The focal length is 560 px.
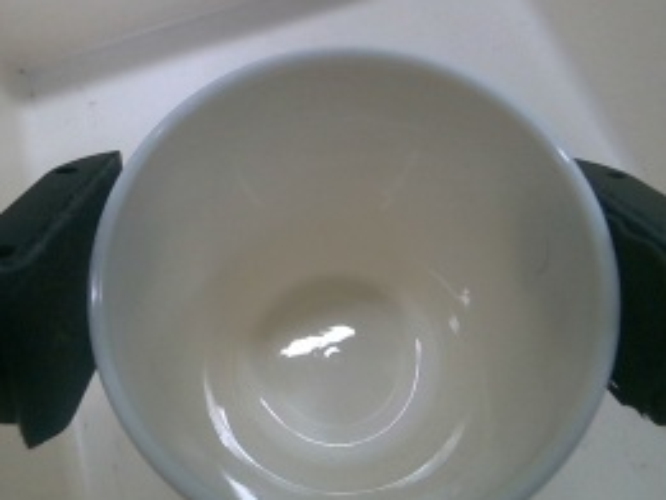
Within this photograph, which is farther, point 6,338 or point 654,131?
point 654,131

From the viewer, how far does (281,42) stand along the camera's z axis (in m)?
0.213

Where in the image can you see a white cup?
(355,317)

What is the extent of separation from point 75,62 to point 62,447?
14.5cm

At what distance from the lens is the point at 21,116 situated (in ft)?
0.671

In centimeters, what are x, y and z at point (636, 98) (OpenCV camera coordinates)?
(9.9, -5.0, 18.7)

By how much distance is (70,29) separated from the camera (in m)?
0.206

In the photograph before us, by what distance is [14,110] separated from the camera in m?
0.203

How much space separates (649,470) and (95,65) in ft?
0.763

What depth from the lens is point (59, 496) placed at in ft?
0.511

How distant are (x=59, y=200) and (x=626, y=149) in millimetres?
182

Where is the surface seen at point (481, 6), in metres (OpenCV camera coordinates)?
(0.057, -0.095, 0.218)

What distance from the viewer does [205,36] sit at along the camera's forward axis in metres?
0.214

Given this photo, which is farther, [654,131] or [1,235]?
[654,131]

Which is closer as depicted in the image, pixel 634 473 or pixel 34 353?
pixel 34 353

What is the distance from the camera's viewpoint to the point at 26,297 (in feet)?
0.227

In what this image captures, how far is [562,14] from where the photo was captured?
0.676ft

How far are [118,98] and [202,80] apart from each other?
1.30 inches
